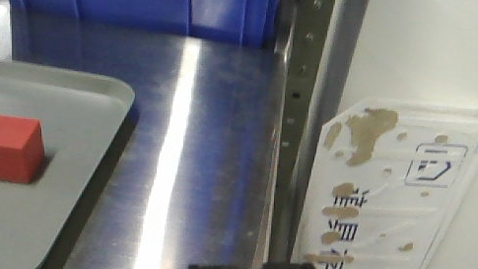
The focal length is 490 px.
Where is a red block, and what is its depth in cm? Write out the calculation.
Pixel: (8, 148)
Endpoints: (3, 181), (11, 116)
Apparent span = √((11 − 3)² + (181 − 116)²) = 65 px
Real span ≈ 4.7 cm
Depth = focal length × real span ÷ apparent span = 490 × 4.7 ÷ 65 = 35.4 cm
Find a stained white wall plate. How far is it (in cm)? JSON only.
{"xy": [398, 163], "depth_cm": 88.9}
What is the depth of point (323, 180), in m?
0.909
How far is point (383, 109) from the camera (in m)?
0.822
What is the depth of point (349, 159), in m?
0.879
